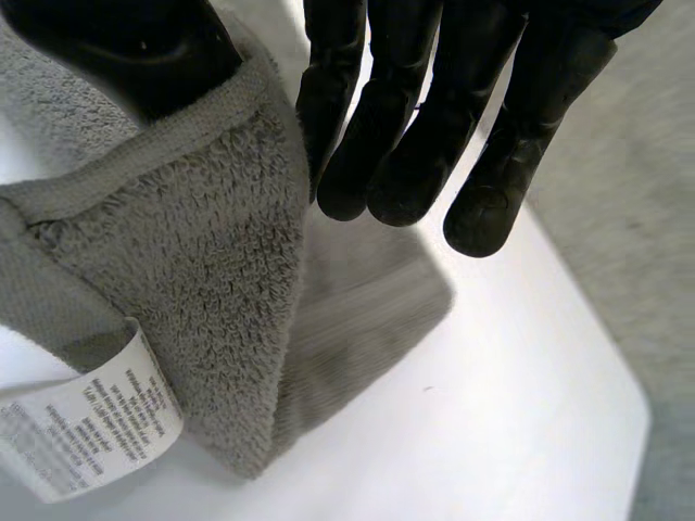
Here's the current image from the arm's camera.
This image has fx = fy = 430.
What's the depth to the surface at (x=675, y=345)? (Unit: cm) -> 57.0 cm.
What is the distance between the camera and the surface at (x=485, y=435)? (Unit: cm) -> 34.6 cm.
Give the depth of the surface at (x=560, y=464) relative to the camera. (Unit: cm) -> 39.5 cm.
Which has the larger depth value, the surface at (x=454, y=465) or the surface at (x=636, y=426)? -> The surface at (x=636, y=426).
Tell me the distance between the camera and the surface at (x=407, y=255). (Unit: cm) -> 39.5 cm.
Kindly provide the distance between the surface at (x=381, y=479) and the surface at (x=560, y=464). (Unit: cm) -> 22.7 cm.
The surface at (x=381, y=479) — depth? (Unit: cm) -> 26.6 cm.
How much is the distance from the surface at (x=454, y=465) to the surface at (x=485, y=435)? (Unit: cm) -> 5.0 cm.
